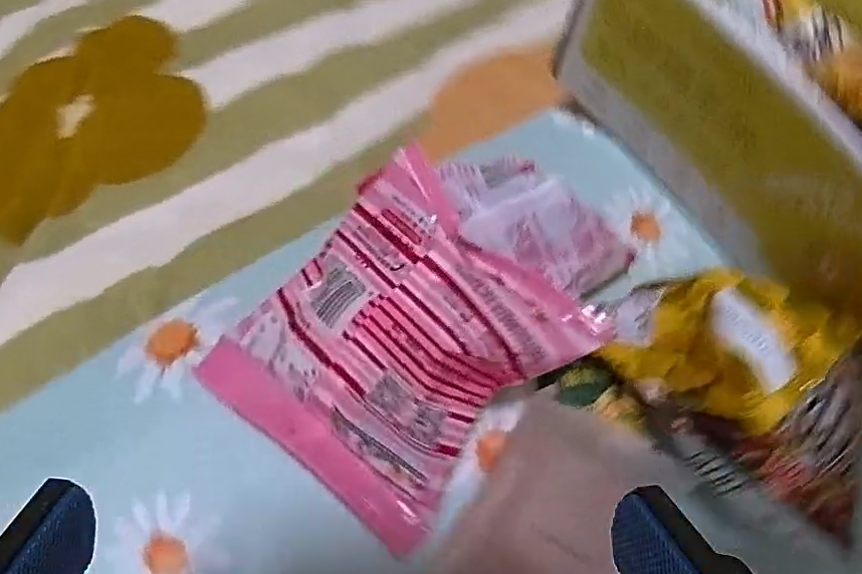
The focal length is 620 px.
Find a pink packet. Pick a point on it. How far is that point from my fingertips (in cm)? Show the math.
Where the fingertips would meet: at (357, 475), depth ≈ 13.1 cm
Pink packet: at (369, 365), depth ≈ 22.1 cm
Ahead = object depth - fingertip depth = 22.1 - 13.1 = 9.0 cm
Right of the fingertips ≈ 0.4 cm
Down from the fingertips ≈ -1.6 cm
Straight-line distance = √(ahead² + right² + down²) = √(9.0² + 0.4² + (-1.6)²) = 9.1 cm
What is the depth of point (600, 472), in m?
0.220
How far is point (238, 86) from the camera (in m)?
0.589
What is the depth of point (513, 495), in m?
0.217
